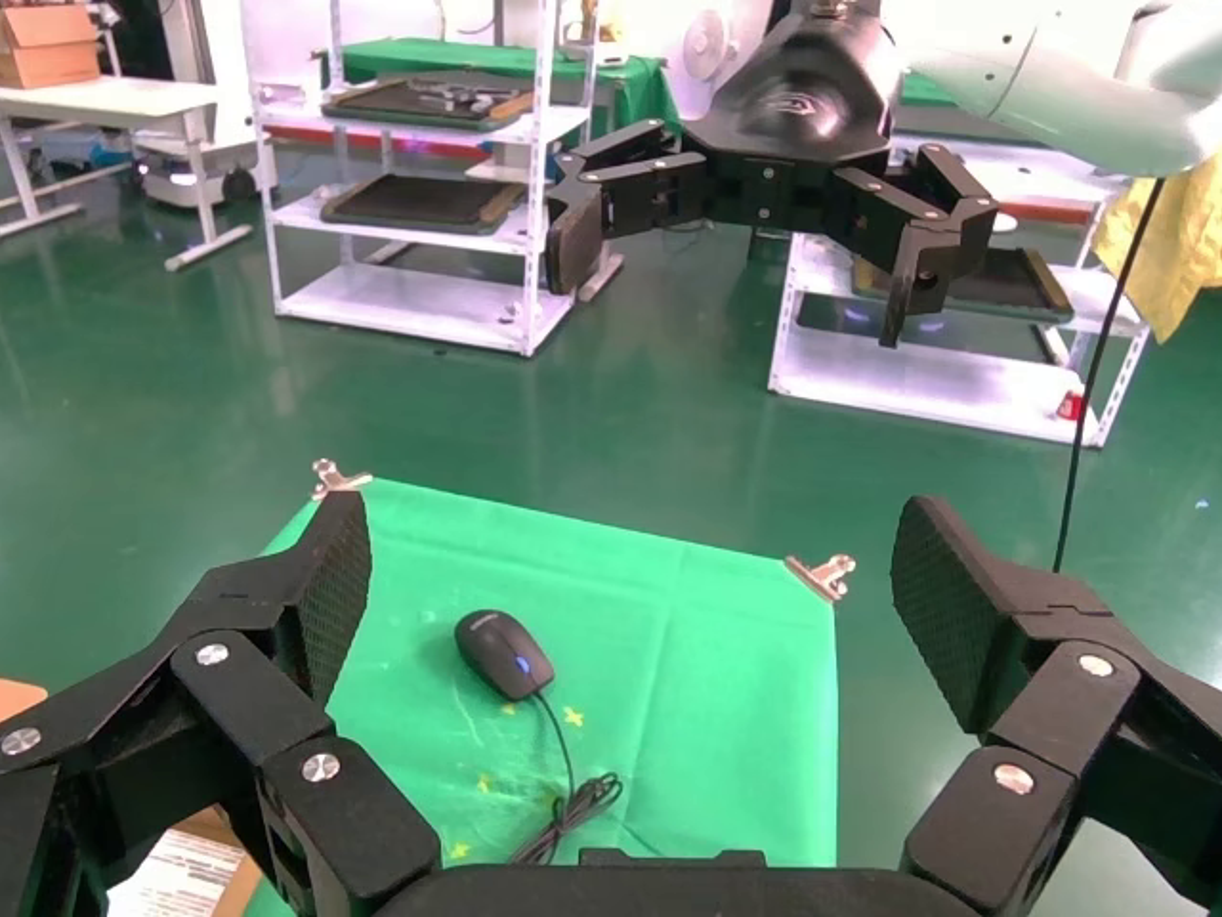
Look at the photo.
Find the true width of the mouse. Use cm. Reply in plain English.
Somewhere near 5.3 cm.
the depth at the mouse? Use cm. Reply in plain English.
The mouse sits about 69.1 cm away.
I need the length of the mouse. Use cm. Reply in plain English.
Somewhere around 8.8 cm.
